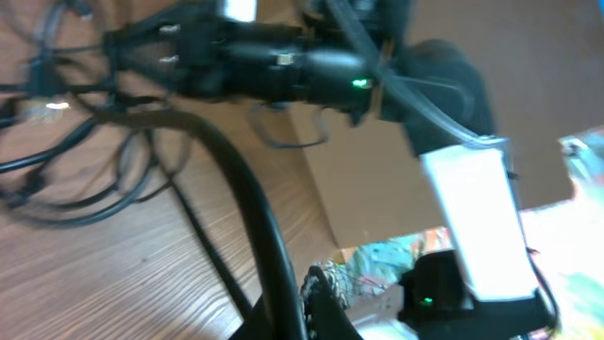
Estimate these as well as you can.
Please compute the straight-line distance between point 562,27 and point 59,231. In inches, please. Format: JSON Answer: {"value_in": 40.5}
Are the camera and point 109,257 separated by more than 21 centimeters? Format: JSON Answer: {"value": true}
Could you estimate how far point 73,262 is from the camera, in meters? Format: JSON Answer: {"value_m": 0.370}
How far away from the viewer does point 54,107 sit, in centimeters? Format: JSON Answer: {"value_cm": 40.2}
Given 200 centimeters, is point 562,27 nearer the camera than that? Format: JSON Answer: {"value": true}
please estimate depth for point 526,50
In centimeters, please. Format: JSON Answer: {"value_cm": 72.7}
